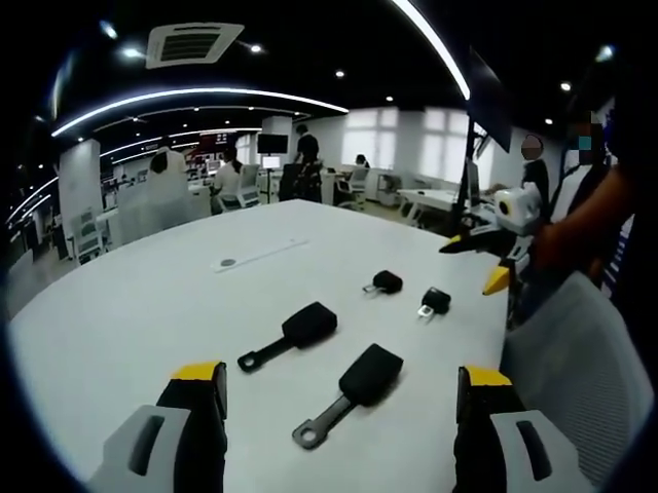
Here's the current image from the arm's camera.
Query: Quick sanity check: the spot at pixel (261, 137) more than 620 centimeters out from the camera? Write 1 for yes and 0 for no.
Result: 0
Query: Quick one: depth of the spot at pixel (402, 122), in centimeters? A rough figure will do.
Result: About 349 centimeters.
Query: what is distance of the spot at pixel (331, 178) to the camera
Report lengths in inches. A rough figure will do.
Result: About 148 inches.
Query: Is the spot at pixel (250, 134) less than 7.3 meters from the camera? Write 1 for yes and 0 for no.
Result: 1
